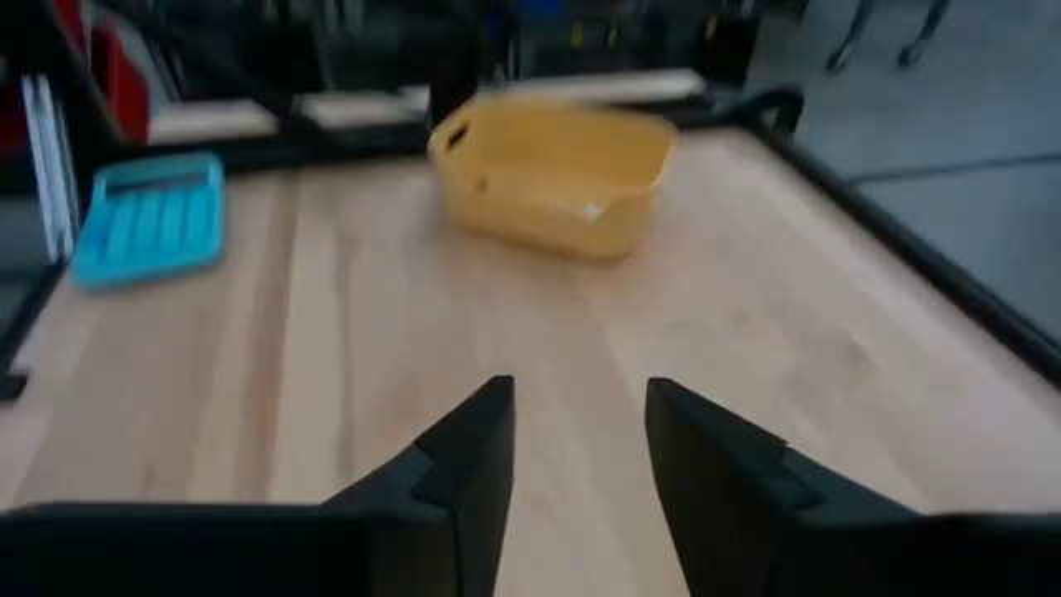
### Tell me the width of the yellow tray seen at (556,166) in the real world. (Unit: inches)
About 8.1 in

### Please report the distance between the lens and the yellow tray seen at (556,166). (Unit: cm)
About 54.3 cm

